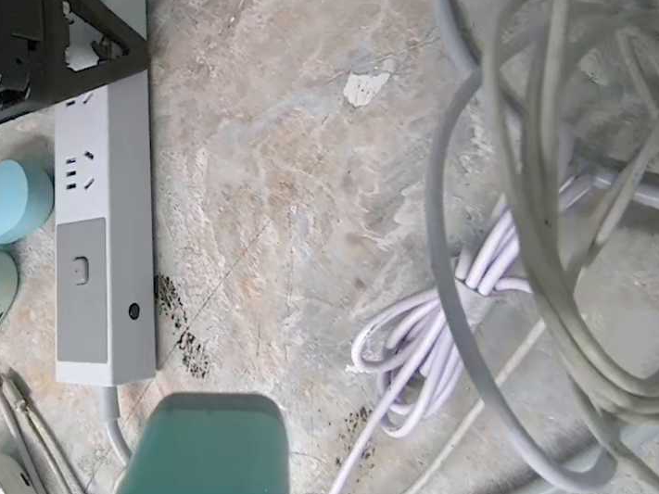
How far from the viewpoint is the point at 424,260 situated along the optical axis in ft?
0.88

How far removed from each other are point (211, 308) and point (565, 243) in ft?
0.50

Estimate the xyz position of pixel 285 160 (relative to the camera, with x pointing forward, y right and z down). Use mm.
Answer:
(291, -22, -38)

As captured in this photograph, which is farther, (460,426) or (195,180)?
(195,180)

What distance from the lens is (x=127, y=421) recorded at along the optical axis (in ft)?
1.04

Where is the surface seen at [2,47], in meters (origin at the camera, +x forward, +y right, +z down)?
(0.218, -0.128, -0.073)

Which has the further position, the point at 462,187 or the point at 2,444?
the point at 2,444

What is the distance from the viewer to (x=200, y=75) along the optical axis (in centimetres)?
30.8

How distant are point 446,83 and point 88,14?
16.4 centimetres

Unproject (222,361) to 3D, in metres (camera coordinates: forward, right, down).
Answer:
(0.300, -0.052, 0.050)

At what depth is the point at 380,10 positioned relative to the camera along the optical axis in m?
0.28

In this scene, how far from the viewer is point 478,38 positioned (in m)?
0.26

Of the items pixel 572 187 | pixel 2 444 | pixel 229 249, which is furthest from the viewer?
pixel 2 444

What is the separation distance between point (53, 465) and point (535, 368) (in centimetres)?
24.8

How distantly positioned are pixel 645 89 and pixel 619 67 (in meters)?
0.02

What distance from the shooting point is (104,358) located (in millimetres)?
295

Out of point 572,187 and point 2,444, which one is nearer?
point 572,187

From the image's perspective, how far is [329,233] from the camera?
28.4 cm

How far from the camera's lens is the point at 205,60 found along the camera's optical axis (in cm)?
30.7

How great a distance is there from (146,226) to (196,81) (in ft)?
0.24

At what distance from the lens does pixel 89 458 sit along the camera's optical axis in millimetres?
325

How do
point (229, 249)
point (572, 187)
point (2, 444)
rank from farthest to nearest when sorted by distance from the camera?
point (2, 444) → point (229, 249) → point (572, 187)

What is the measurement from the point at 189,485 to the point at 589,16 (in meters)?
0.22
